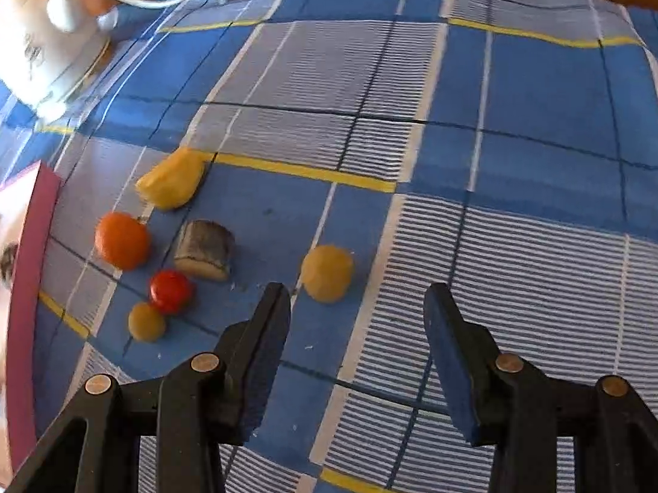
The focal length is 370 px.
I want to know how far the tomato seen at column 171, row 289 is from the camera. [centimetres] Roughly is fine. 18
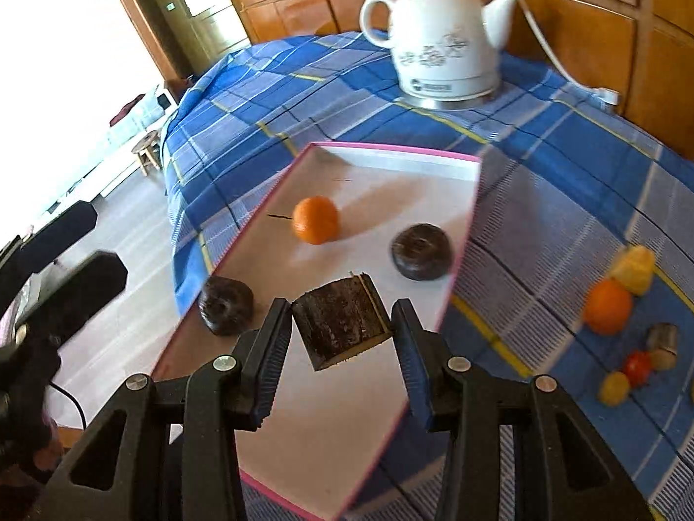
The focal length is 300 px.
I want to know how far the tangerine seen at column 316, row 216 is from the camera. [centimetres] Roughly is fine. 25
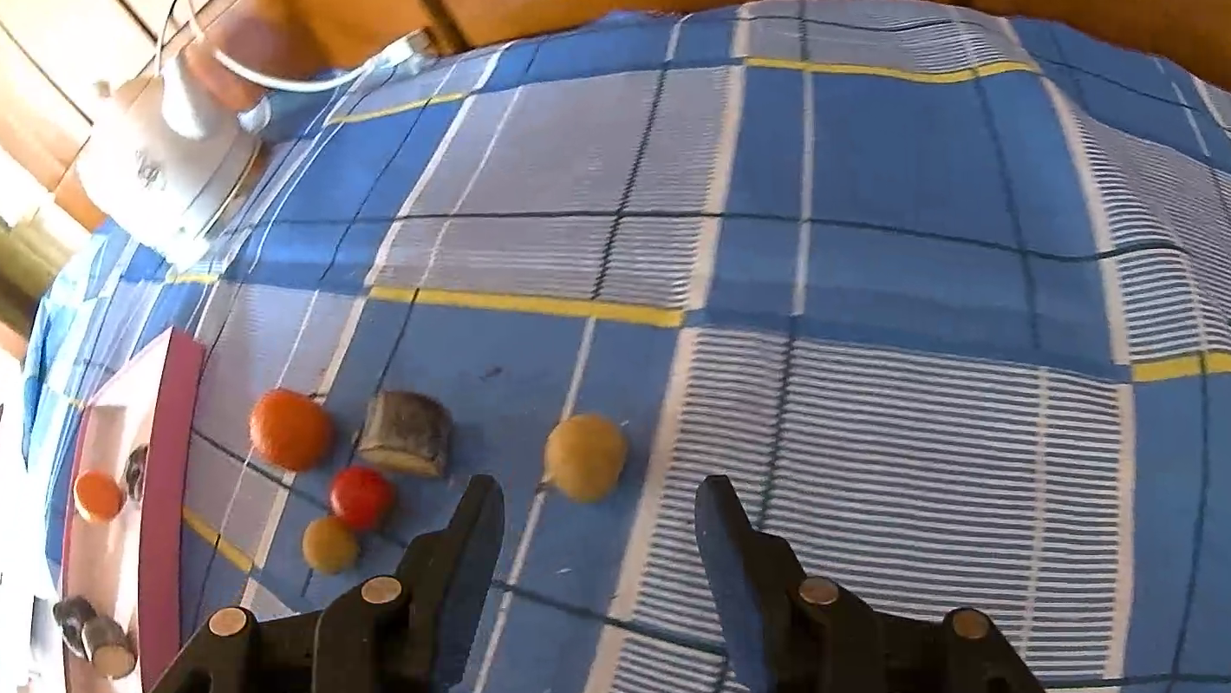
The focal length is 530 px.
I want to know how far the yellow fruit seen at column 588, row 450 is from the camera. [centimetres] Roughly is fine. 16
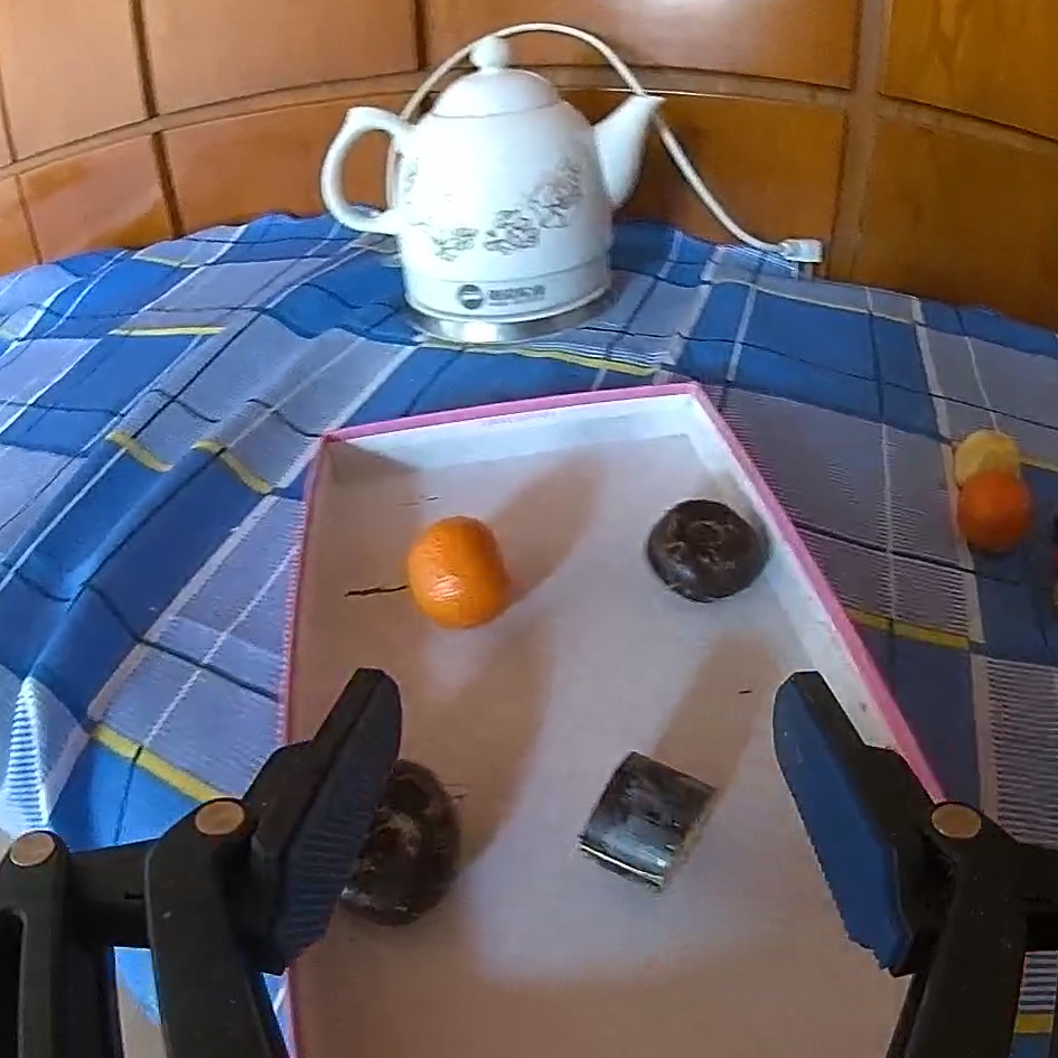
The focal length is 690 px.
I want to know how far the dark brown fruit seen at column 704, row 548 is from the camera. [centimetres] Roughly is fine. 26
